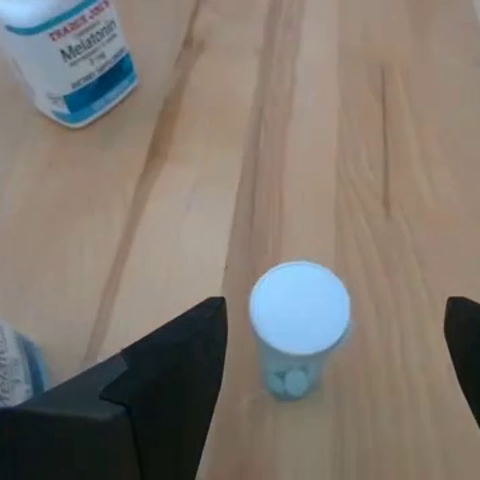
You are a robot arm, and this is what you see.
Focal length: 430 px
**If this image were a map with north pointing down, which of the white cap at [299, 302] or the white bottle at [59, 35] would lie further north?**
the white cap

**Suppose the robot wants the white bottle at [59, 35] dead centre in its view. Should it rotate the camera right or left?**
left

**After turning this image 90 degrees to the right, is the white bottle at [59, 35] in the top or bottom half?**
top

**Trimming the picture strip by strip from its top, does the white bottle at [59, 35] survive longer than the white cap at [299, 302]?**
no

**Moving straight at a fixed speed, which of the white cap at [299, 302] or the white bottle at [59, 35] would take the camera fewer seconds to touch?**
the white cap

